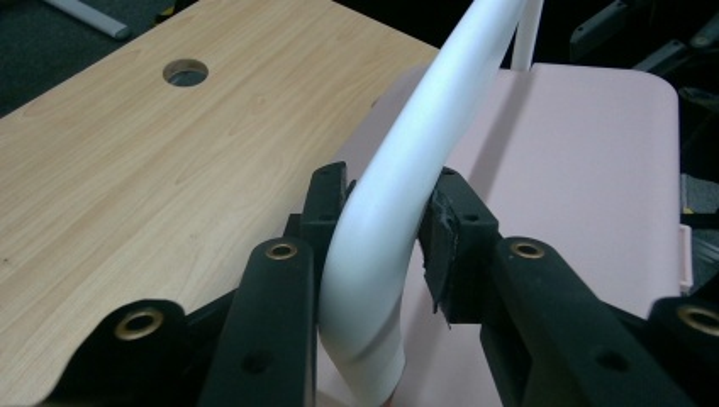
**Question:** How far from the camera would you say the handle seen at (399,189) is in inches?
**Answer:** 3 inches

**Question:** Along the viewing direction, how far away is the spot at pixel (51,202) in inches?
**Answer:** 13 inches

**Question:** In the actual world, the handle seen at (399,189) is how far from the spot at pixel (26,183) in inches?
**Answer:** 15 inches

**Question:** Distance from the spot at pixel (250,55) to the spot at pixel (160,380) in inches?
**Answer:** 19 inches

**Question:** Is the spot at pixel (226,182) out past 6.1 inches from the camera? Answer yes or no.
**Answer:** yes

